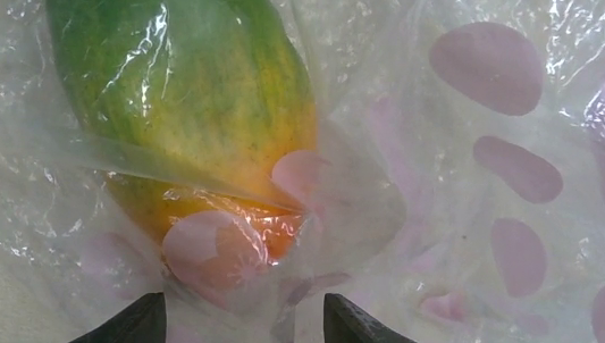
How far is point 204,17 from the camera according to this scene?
130mm

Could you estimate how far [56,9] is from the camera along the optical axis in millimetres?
129

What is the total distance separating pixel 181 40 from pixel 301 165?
0.050m

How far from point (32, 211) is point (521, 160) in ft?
0.600

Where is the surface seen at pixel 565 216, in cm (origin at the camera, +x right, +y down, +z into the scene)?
(10.9, 1.9, 21.7)

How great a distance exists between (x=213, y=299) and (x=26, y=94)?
8.6 cm

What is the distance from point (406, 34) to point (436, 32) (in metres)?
0.012

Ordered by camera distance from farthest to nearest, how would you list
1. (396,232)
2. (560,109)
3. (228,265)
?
(560,109), (396,232), (228,265)

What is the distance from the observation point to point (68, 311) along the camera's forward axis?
157 mm

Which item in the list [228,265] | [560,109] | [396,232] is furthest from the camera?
[560,109]

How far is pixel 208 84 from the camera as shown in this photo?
0.431 feet

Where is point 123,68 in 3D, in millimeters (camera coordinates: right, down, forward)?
(-48, -28, 128)

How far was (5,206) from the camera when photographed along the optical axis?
14.7cm

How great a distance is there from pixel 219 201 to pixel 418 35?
99 millimetres

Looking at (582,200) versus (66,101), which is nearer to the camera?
(66,101)

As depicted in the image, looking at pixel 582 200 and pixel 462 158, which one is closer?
pixel 462 158

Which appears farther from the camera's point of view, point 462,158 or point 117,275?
point 462,158

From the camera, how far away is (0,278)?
14.9 cm

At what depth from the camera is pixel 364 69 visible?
0.181 metres

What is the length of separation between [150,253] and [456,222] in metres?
0.117

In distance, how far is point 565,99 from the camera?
0.209 m

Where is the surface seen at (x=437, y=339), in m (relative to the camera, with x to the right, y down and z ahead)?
(0.053, 0.066, 0.200)

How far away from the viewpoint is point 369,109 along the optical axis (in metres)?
0.182
